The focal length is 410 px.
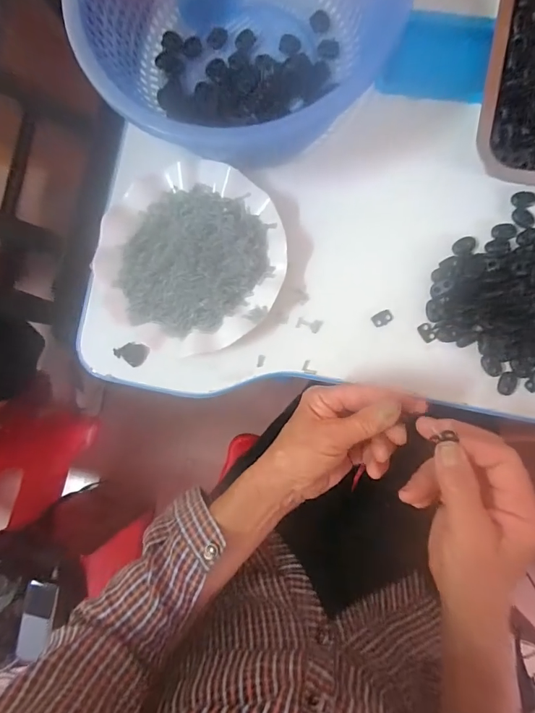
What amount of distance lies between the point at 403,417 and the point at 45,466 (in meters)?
0.886

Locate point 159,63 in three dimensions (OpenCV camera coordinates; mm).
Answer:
(-115, -310, 433)

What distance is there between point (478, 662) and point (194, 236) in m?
0.400

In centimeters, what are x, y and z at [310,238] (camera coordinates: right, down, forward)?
(4.3, -11.9, 41.1)

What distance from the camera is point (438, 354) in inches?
15.25

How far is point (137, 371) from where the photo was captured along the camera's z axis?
0.413 meters

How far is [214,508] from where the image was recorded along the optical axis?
1.141ft

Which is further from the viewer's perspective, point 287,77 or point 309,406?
point 287,77

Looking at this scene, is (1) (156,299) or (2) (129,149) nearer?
(1) (156,299)

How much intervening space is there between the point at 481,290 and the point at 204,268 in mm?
255

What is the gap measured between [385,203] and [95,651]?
46.0cm

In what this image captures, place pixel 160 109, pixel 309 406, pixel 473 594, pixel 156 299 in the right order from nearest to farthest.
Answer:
1. pixel 473 594
2. pixel 309 406
3. pixel 156 299
4. pixel 160 109

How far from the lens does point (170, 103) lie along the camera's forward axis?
16.74 inches

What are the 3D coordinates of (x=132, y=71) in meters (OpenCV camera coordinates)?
(-0.134, -0.283, 0.405)

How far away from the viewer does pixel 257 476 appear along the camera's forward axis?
34.0 cm

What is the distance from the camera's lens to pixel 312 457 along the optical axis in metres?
0.319

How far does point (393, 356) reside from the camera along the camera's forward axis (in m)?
0.394

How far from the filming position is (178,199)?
40.7cm

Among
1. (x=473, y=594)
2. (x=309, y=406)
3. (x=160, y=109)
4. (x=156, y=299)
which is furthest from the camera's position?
(x=160, y=109)

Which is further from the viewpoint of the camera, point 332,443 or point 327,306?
point 327,306

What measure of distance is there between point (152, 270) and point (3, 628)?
0.683m

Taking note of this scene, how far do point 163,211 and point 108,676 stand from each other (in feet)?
1.287

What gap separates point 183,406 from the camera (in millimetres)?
1145
